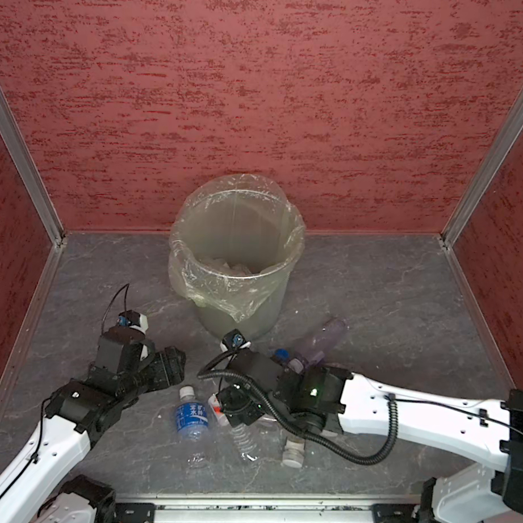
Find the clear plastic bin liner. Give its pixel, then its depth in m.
(233, 235), 1.024 m
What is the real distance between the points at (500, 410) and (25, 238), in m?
1.114
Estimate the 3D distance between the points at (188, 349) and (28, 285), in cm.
48.9
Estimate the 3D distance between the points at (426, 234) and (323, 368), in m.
0.864
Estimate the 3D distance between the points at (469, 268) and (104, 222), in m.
1.087
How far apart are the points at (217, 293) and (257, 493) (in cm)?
39.9
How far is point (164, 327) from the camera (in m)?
1.042
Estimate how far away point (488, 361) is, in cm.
98.1
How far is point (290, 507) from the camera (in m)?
0.795
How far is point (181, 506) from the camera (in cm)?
79.3
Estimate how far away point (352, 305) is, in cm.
108.2
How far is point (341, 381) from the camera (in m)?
0.535
